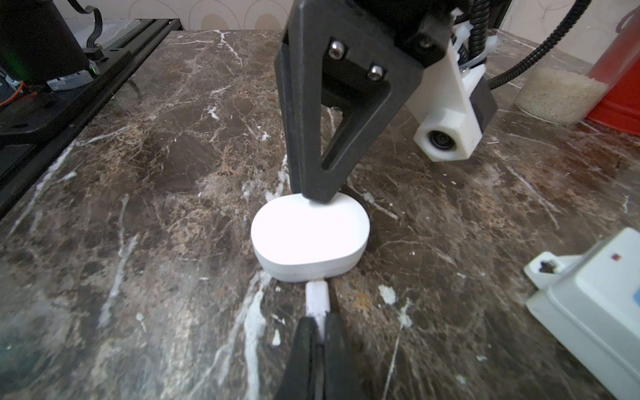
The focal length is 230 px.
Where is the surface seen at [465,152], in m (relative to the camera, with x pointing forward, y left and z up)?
(0.149, -0.096, 0.029)

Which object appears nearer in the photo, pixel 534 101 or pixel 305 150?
pixel 305 150

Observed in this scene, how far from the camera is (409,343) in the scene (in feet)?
0.34

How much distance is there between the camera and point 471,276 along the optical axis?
125 mm

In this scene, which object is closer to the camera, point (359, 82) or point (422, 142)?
point (359, 82)

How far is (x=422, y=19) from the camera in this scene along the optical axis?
0.10 m

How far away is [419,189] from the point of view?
0.548 feet

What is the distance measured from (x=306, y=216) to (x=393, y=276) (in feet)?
0.19

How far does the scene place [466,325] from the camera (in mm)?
108

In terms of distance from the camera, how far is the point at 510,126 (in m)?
0.23

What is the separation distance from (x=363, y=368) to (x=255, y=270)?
0.219 feet

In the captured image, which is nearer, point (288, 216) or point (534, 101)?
point (288, 216)

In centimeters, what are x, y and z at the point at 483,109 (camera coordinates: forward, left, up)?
(15.1, -11.0, 5.7)

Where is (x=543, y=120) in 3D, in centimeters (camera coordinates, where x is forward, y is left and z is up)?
(24.2, -24.0, 8.0)

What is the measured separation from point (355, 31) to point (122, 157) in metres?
0.19

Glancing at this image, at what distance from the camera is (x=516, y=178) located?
0.18 meters

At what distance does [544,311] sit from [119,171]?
0.889ft

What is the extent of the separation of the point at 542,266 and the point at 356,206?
4.38 inches

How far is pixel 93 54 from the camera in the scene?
26.7 centimetres

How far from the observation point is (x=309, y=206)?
113 mm

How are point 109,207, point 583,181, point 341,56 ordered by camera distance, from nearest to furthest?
1. point 341,56
2. point 109,207
3. point 583,181

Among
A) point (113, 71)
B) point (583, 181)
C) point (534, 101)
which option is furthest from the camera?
point (113, 71)

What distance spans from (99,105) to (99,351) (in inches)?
9.37
